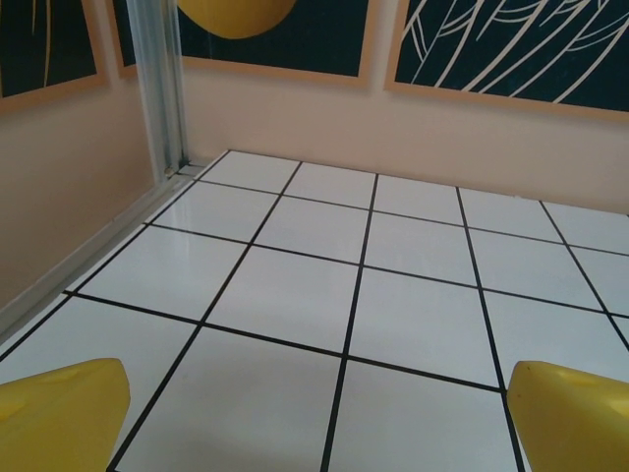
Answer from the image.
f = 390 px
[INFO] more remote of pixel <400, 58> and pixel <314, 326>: Pixel <400, 58>
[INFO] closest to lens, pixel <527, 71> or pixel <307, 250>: Pixel <307, 250>
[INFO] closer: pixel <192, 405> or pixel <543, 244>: Pixel <192, 405>
